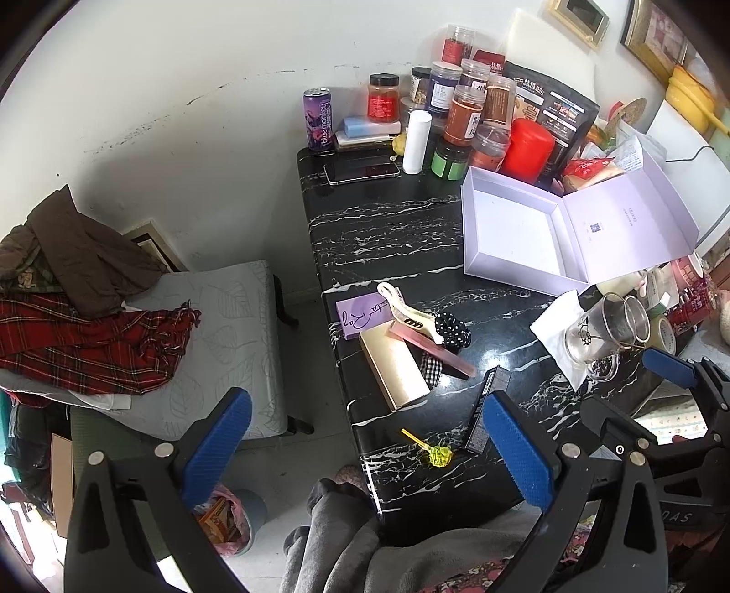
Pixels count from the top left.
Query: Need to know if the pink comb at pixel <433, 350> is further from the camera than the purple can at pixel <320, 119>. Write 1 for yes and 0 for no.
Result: 0
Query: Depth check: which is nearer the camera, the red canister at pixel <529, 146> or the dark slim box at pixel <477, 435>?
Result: The dark slim box is nearer.
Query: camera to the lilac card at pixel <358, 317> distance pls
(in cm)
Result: It's roughly 35.9 centimetres from the lens.
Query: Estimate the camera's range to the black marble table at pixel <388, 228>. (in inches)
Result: 17.6 inches.
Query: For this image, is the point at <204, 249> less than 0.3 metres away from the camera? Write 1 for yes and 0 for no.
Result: 0
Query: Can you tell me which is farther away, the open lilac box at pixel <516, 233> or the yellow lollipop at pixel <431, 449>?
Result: The open lilac box sits farther back.
